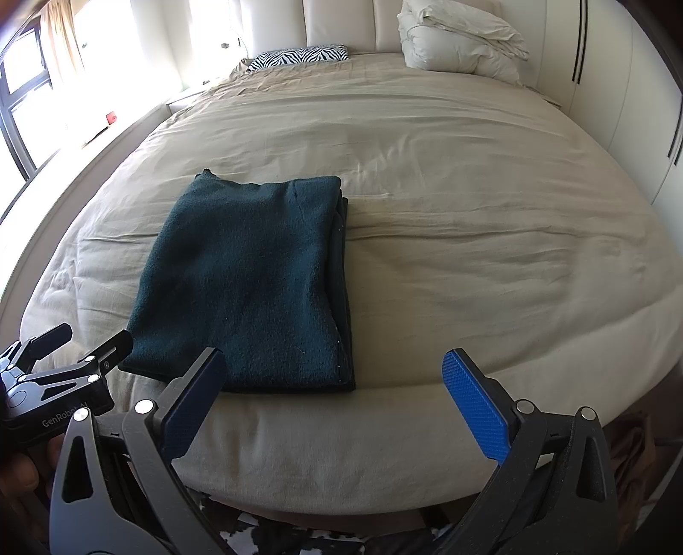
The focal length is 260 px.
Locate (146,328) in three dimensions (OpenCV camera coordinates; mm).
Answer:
(-180, 52, 203)

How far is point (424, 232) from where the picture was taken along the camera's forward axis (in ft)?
0.983

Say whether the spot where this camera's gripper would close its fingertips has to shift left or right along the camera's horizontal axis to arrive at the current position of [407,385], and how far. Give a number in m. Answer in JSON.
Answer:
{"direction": "right", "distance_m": 0.060}

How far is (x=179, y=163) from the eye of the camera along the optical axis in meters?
0.467

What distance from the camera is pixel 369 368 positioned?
0.213 metres

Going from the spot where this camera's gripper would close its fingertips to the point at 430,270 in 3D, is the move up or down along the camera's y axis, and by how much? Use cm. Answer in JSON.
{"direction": "up", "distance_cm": 3.9}

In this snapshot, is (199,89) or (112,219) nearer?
(112,219)

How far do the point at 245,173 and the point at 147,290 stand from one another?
263 millimetres

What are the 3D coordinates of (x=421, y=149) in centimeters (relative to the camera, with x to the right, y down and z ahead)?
(15.7, -22.2, 41.9)

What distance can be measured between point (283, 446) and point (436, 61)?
1.424 m

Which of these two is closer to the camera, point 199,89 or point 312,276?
point 312,276

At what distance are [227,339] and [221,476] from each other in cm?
12.4

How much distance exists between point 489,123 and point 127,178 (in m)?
0.916

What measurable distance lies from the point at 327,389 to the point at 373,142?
41.5cm

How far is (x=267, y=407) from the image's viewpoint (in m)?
0.196

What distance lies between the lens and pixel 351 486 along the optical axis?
6.06 inches

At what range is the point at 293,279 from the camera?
0.231 meters

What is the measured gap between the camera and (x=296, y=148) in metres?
0.440

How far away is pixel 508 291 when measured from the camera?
9.59 inches

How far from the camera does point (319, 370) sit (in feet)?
0.611

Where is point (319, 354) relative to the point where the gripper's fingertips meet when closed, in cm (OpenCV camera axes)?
(-1.2, 2.4, 6.2)

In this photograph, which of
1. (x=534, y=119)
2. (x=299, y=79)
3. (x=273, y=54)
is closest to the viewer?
(x=534, y=119)

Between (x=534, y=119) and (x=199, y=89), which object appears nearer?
(x=534, y=119)

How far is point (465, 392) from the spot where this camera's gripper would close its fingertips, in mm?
67

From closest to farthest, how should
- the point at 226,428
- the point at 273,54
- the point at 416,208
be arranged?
the point at 226,428 → the point at 416,208 → the point at 273,54

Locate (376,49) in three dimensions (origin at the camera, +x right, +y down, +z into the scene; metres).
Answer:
(0.281, -1.482, 1.263)

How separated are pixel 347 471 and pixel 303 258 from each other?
18.8 centimetres
